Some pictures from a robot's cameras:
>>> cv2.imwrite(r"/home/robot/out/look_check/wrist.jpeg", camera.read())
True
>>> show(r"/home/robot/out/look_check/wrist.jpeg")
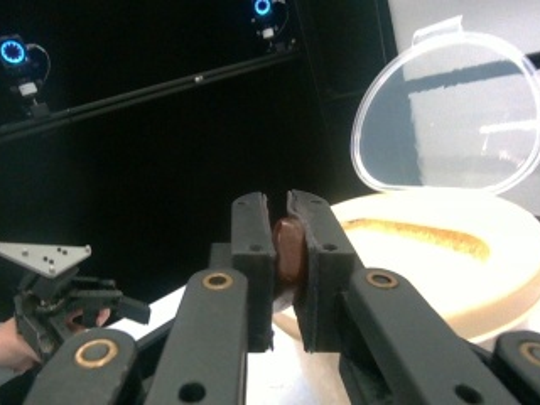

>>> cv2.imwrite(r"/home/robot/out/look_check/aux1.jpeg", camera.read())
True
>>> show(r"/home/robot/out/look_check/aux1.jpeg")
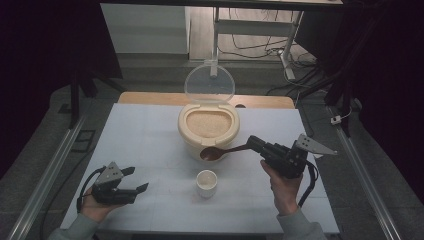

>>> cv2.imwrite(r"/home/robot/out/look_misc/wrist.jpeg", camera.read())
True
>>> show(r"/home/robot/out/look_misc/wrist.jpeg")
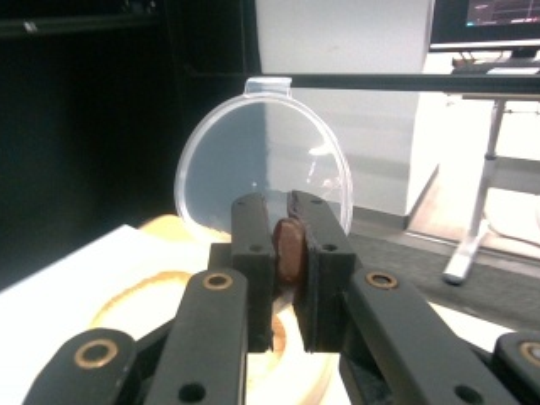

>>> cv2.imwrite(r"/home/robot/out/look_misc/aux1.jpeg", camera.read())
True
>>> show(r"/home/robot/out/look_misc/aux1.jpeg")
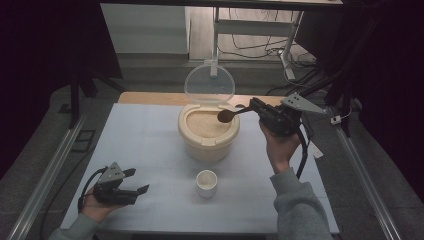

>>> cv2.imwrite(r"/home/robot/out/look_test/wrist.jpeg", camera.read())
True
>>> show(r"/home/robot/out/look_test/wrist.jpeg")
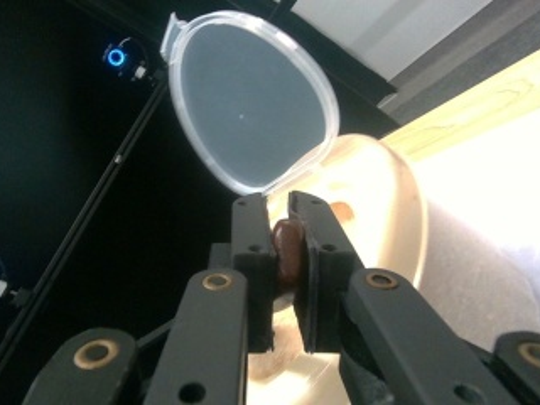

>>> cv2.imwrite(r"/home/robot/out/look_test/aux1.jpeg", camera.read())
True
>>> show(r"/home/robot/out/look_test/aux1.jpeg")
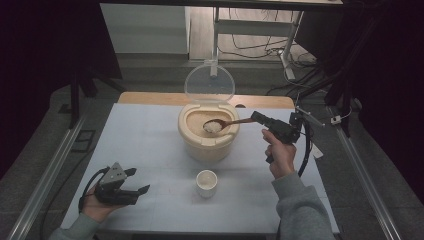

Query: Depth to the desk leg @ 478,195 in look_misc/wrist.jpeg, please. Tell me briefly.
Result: Roughly 1.963 metres from the viewpoint.
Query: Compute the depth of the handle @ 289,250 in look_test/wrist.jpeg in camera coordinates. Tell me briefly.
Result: Around 0.090 metres.
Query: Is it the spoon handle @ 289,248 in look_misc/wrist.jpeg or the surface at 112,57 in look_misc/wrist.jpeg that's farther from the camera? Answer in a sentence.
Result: I'd go with the surface at 112,57 in look_misc/wrist.jpeg.
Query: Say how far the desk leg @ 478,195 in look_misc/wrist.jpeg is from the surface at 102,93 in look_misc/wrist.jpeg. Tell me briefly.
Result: ~1.842 metres
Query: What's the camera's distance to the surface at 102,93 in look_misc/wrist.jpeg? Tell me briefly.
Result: Estimated at 1.256 metres.
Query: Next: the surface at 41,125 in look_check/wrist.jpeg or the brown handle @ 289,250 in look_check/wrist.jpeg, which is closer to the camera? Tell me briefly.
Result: Closer: the brown handle @ 289,250 in look_check/wrist.jpeg
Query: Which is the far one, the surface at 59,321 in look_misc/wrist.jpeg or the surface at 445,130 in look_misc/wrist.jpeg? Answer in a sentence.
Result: The surface at 445,130 in look_misc/wrist.jpeg is the more distant one.
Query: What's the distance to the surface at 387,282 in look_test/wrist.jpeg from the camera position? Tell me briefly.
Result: About 0.073 metres.
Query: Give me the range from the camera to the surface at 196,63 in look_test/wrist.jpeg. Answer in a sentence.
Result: I'd estimate 0.263 metres.
